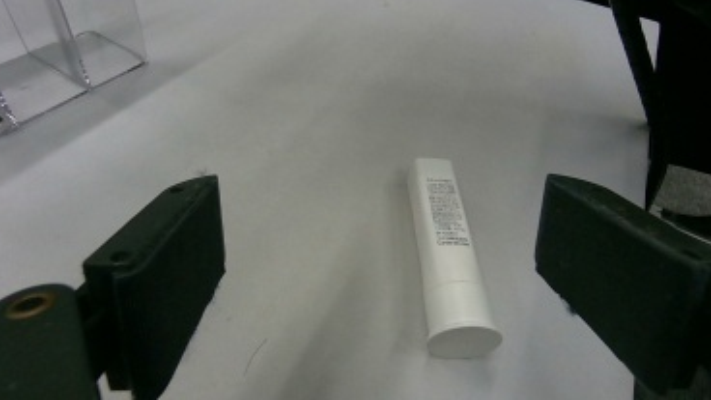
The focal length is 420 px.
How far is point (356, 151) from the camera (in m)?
0.23
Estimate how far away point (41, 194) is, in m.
0.19
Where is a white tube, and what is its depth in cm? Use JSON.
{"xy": [462, 333], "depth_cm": 14.4}
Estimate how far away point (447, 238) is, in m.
0.17
